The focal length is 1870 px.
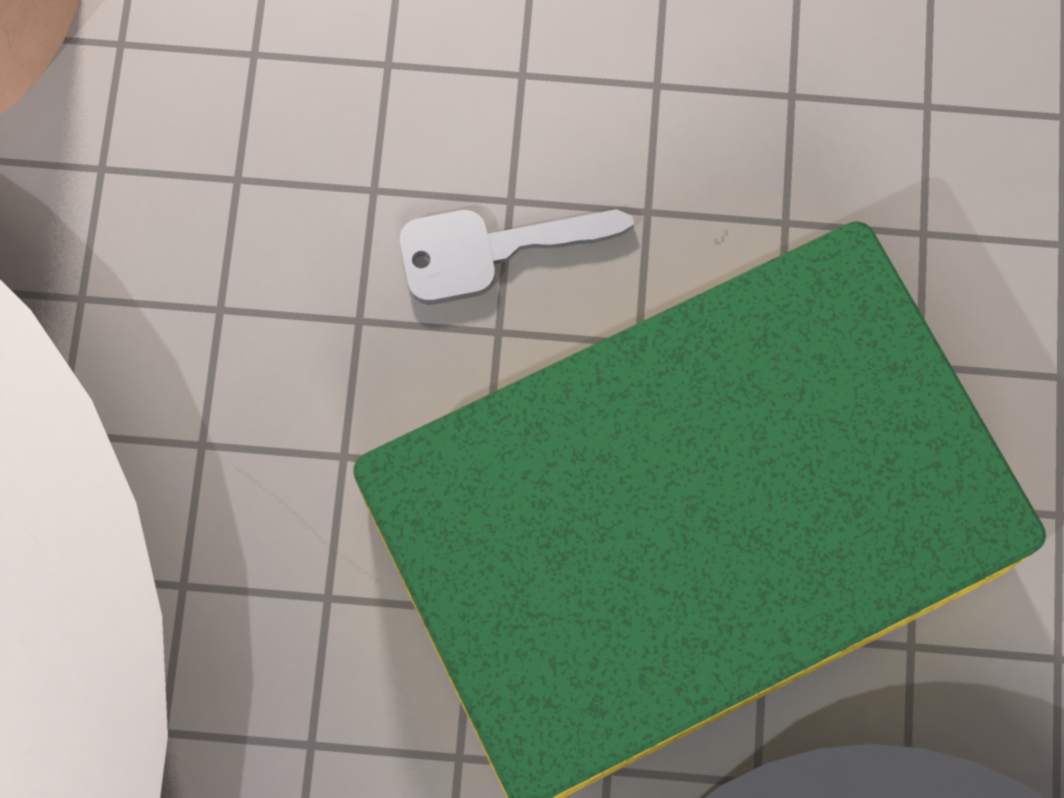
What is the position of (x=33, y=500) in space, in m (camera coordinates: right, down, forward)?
(-0.099, 0.020, 0.369)

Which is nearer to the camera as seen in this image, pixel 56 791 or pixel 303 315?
pixel 56 791

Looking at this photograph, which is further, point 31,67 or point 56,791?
point 31,67

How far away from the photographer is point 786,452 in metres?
0.358

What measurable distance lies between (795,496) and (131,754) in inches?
5.31

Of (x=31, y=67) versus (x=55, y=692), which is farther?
(x=31, y=67)

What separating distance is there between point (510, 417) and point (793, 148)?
0.096 m

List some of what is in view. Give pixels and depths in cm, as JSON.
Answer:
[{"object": "sponge", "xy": [694, 512], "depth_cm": 35.5}]

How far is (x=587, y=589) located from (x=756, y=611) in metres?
0.032

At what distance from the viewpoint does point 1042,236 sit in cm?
40.0

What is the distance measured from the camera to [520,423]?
359 millimetres

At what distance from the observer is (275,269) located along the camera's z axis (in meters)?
0.398

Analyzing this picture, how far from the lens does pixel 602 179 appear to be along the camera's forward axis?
15.89 inches

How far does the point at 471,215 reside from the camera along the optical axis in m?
0.398

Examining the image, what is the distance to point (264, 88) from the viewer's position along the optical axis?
1.343 feet

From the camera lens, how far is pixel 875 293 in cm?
36.6

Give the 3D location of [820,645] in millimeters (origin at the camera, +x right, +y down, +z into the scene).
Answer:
(54, 46, 348)

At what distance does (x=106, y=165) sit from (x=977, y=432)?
7.57 inches
